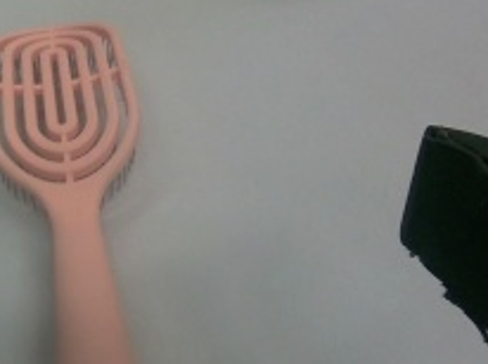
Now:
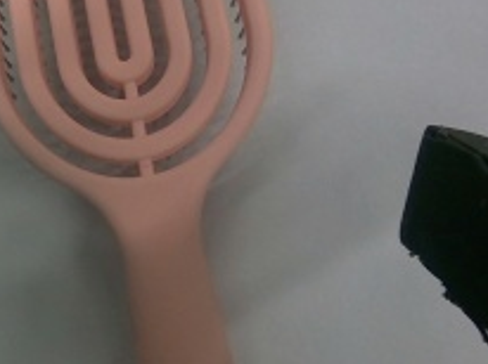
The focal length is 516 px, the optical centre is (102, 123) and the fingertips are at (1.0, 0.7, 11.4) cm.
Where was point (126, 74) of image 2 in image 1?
[62, 130]
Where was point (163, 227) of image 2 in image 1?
[78, 211]
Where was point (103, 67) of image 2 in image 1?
[49, 127]
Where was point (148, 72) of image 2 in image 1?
[74, 131]
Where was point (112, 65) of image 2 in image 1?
[55, 126]
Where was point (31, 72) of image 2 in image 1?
[10, 128]
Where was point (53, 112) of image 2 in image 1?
[20, 146]
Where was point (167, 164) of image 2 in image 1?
[81, 176]
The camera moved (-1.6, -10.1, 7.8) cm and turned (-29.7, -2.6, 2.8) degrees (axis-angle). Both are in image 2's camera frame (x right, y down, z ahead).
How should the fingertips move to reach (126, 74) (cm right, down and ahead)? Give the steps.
In image 1: (62, 130)
Lens distortion: small
With the camera's turn undone = (62, 130) rotated by (29.7, 2.6, -2.8) degrees = (75, -160)
Shift in y = -160 - 74 = -234 px
Pixels from centre = -160 - 123 = -283 px
Depth = (focal length * move down - pixels from centre * move ahead) / shift = (516 * (-10.1) - (-283) * 7.8) / (-234) = (-5211.6 - (-2207.4)) / (-234) = -3004.2 / (-234) = 12.8 cm
Right of the camera = (x - centre x) * depth / focal length = (126 - 102) * 12.8 / 516 = 0.6 cm
Down from the camera = (y - centre y) * depth / focal length = (74 - 123) * 12.8 / 516 = -1.2 cm
Offset = (right, down, depth) - fingertips = (0.6, -1.2, 12.8) - (1.0, 0.7, 11.4) = (-0.4, -1.9, 1.4) cm
Would the fingertips close on that exact spot? no
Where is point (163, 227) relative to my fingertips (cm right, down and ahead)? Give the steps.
In image 1: (78, 211)
Lens distortion: small
With the camera's turn undone = (78, 211) rotated by (29.7, 2.6, -2.8) degrees = (99, -64)
Shift in y = -64 - 227 = -291 px
Pixels from centre = -64 - 123 = -187 px
Depth = (focal length * move down - pixels from centre * move ahead) / shift = (516 * (-10.1) - (-187) * 7.8) / (-291) = (-5211.6 - (-1458.6)) / (-291) = -3753 / (-291) = 12.9 cm
Right of the camera = (x - centre x) * depth / focal length = (163 - 102) * 12.9 / 516 = 1.5 cm
Down from the camera = (y - centre y) * depth / focal length = (227 - 123) * 12.9 / 516 = 2.6 cm
Offset = (right, down, depth) - fingertips = (1.5, 2.6, 12.9) - (1.0, 0.7, 11.4) = (0.5, 1.9, 1.5) cm
Would the fingertips close on that exact spot? no
